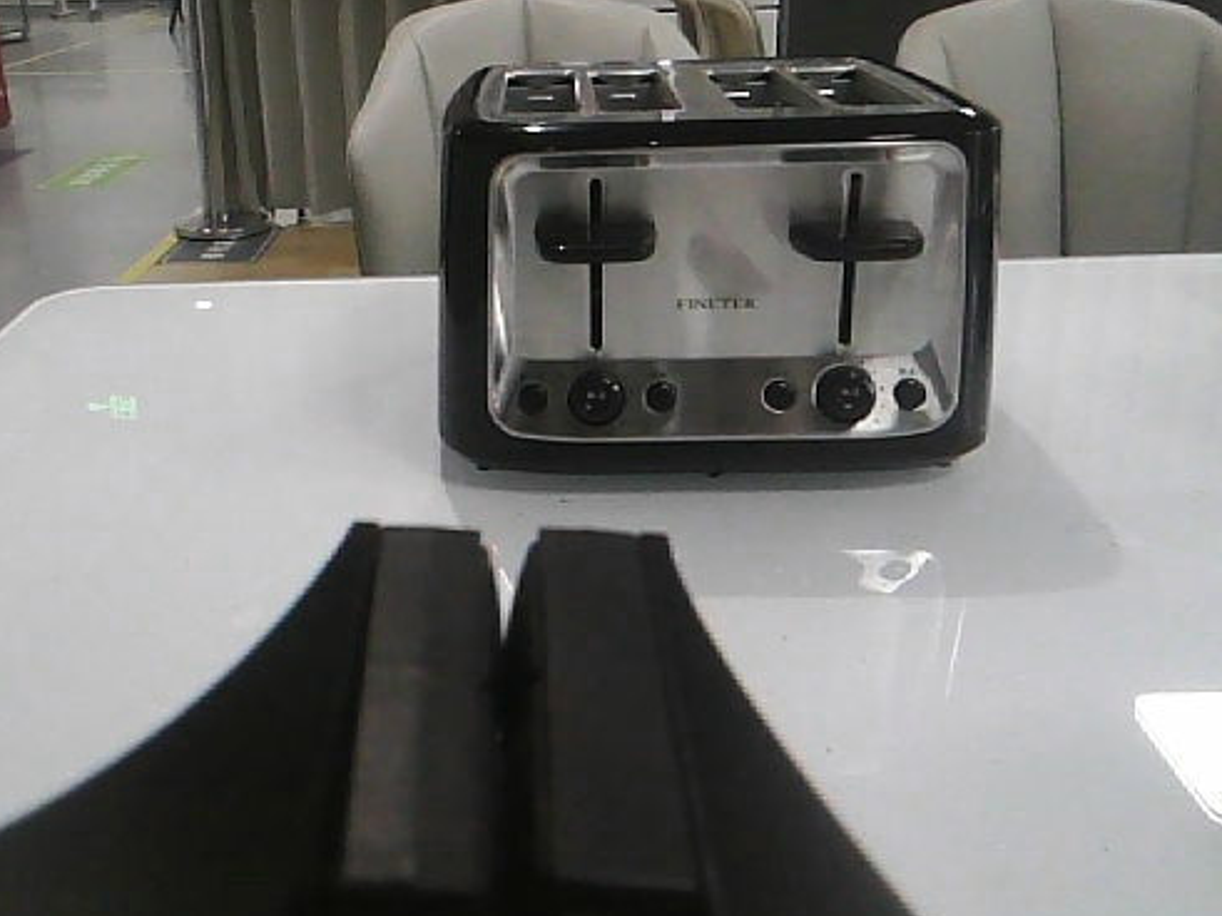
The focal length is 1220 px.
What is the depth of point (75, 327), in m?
0.846
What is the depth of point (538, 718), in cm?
8.6
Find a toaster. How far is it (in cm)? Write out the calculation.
Pixel: (720, 267)
Endpoints: (441, 265), (994, 265)
Size in the image = 994 − 441 = 553 px
Real size ≈ 25.2 cm
Depth = focal length × real size / size in the image = 1220 × 25.2 / 553 = 55.6 cm
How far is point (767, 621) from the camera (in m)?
0.479
